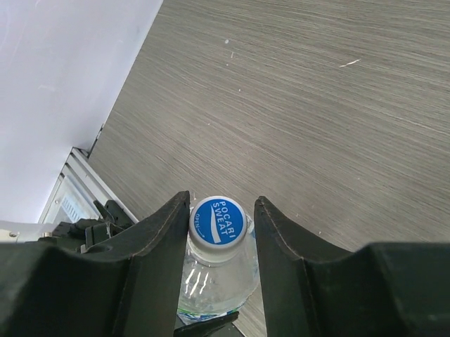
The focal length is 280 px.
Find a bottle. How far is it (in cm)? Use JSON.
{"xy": [221, 273], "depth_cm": 15.0}
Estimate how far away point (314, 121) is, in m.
0.355
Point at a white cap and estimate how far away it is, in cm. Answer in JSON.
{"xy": [218, 220], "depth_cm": 13.5}
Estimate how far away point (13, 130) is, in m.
0.559
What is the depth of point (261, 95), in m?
0.403
